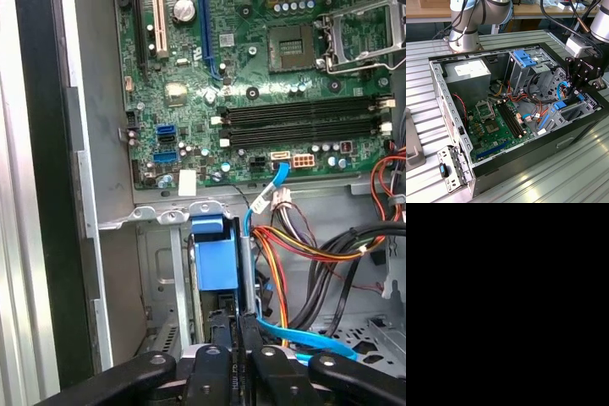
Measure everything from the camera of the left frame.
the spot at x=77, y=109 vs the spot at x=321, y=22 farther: The spot at x=321, y=22
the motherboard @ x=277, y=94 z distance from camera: 311 millimeters
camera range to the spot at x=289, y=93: 310 millimeters
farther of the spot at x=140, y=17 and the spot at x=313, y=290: The spot at x=140, y=17
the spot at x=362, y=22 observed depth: 303 millimeters
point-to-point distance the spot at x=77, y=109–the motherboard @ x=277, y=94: 201 millimeters
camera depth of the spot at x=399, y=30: 278 millimeters
